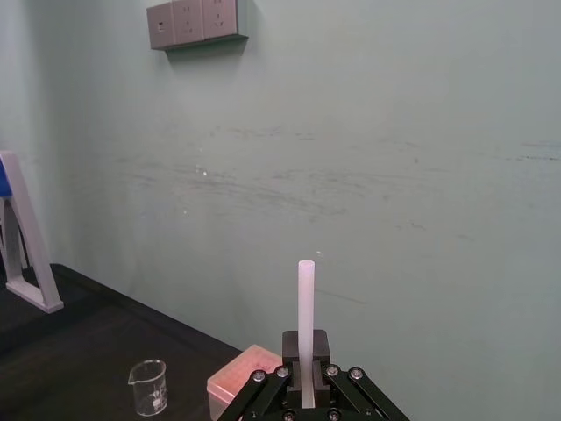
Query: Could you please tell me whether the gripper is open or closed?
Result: The gripper appears to be closed, with its jaws together around a pale stick.
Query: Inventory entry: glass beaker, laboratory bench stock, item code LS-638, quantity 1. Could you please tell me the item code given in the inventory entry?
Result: The item code given in the entry is LS-638.
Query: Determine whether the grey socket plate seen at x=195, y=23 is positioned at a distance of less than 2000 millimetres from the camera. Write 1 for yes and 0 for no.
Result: 1
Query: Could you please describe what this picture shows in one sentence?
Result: A black gripper with a pale pinkish stick at its centre faces a scuffed grey-green wall with sockets mounted on it, beside a dark tabletop that holds a clear glass beaker, a pink-topped box and part of a light-coloured frame.
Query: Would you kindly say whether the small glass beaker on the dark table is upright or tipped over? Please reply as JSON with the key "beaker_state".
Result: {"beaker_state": "upright"}
